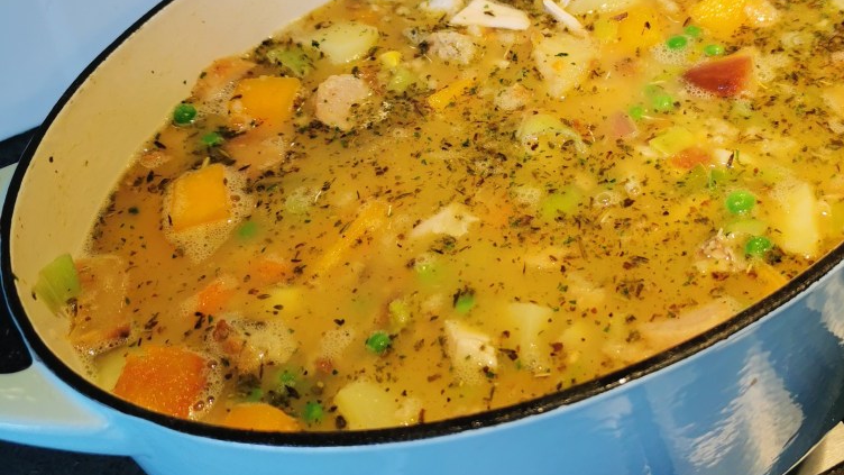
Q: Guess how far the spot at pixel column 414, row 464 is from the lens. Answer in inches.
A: 13
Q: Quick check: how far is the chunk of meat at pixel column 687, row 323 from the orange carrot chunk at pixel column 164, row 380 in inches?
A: 6
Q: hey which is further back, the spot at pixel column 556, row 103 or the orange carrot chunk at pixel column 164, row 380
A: spot at pixel column 556, row 103
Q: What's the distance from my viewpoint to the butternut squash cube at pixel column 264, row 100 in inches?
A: 20
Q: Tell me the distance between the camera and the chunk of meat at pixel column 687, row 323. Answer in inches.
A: 16
